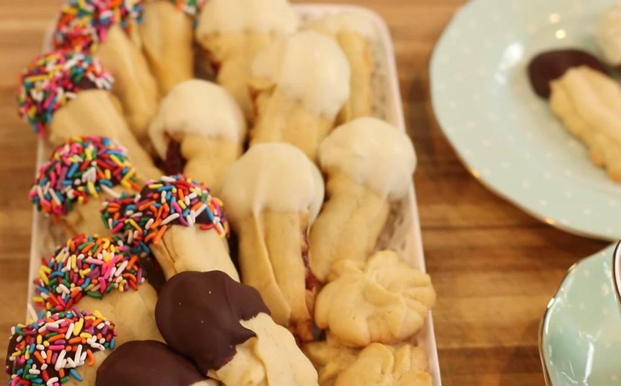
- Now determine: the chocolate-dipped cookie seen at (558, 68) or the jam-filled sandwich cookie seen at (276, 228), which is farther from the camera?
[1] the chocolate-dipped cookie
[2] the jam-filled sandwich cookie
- [1]
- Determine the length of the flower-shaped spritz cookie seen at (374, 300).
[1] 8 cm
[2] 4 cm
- [2]
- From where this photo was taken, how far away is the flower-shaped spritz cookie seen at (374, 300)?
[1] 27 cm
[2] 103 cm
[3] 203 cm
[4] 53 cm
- [1]
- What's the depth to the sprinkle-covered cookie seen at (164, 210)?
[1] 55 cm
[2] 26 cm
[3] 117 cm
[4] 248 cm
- [2]
